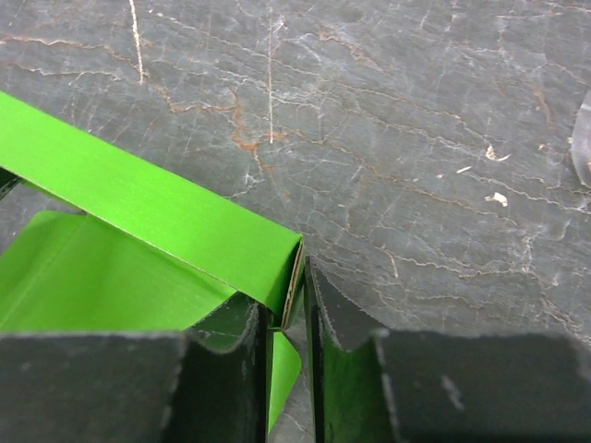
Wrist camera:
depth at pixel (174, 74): 0.214 meters
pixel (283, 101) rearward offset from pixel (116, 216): 0.100 meters
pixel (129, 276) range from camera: 0.178 meters
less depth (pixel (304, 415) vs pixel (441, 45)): pixel (304, 415)
